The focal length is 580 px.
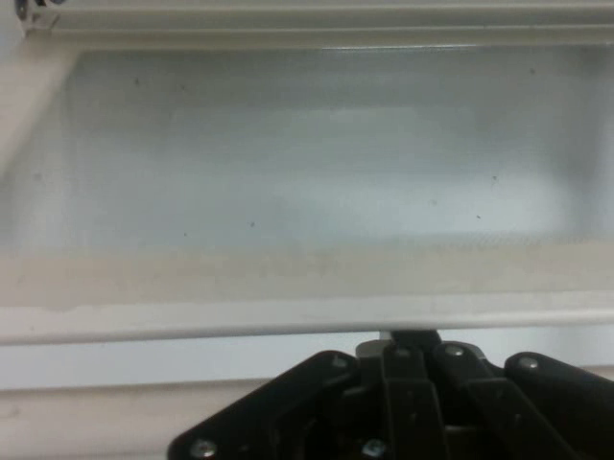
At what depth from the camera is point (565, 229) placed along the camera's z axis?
350 millimetres

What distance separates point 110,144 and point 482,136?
23.1 cm

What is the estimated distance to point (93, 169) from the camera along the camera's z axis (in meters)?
0.353

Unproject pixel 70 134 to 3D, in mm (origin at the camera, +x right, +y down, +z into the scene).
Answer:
(-146, -58, 360)

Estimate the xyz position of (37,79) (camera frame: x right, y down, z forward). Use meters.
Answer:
(-0.165, -0.092, 0.359)

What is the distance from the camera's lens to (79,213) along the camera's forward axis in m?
0.344

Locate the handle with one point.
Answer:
(289, 316)

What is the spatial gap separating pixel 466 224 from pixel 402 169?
5.1cm

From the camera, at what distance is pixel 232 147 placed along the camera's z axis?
36.0 centimetres

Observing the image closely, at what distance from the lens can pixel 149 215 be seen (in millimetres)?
345

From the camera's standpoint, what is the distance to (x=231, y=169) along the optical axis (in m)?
0.356

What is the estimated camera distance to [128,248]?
1.110ft

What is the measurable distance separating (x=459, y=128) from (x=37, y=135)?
26.1 cm

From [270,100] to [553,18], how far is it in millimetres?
181

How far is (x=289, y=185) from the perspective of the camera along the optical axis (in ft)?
1.160
